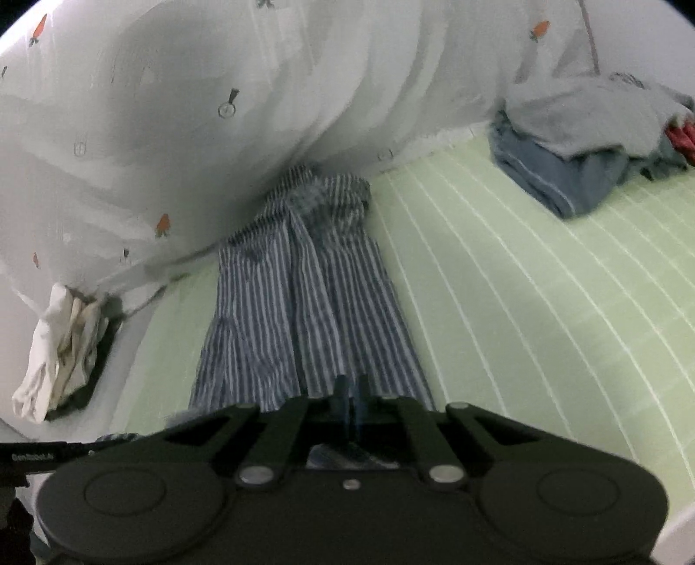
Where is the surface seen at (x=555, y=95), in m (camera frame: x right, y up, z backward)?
(0.259, 0.266, -0.294)

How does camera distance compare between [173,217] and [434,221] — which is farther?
[173,217]

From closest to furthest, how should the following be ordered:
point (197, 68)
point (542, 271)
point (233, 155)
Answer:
point (542, 271)
point (197, 68)
point (233, 155)

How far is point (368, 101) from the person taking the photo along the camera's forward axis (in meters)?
0.455

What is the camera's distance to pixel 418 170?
0.501m

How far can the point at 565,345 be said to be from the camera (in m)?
0.217

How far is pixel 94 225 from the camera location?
49.4 centimetres

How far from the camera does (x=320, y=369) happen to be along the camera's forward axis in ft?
0.934

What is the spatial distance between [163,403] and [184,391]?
45 millimetres

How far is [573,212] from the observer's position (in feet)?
0.931

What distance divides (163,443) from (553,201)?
389 mm

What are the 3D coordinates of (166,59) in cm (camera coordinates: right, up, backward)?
(-28.8, 37.2, -32.8)

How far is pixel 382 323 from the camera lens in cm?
30.3

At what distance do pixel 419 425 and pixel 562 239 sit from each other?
0.302m

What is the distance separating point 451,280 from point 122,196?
0.578m

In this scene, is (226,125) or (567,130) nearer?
(567,130)

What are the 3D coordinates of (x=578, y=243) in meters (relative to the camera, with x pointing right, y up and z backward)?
(0.228, 0.060, -0.270)

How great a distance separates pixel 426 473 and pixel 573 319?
241 millimetres

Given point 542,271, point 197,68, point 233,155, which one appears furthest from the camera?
point 233,155

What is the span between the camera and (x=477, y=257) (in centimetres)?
31.9

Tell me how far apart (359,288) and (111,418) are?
0.477 metres

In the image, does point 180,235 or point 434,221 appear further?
point 180,235

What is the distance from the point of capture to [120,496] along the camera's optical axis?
1.55 inches
